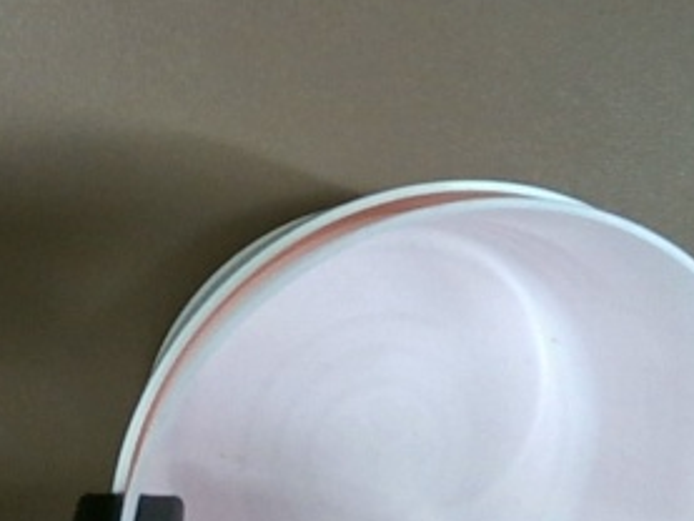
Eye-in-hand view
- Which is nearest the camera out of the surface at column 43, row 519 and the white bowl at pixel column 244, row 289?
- The white bowl at pixel column 244, row 289
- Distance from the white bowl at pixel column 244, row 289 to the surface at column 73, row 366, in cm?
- 5.6 cm
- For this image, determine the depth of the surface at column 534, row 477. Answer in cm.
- 20.8 cm
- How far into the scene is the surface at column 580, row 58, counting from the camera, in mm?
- 224 mm
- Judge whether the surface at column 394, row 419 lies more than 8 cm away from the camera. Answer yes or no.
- Yes
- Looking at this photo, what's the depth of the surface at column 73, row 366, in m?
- 0.192 m
